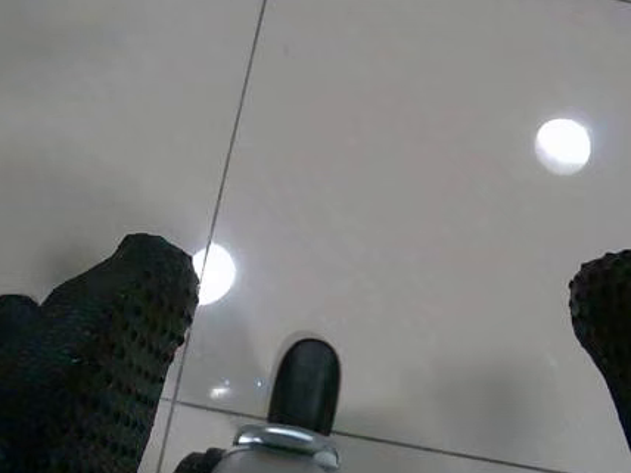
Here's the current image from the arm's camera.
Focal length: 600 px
(1) the depth at the spot at pixel (473, 405) in mm? Number only.
Solution: 598
(2) the depth at the spot at pixel (416, 59) in mm? Number only.
Solution: 630
(3) the depth at the spot at pixel (628, 6) in mm? Number only.
Solution: 651
(4) the depth at the spot at pixel (574, 59) in mm? Number only.
Solution: 638
(5) the depth at the spot at pixel (501, 391) in mm? Number only.
Solution: 599
(6) the depth at the spot at pixel (2, 277) in mm? Number only.
Solution: 604
(7) depth from camera for the spot at pixel (543, 68)
Report lengths in mm. Number only.
Solution: 632
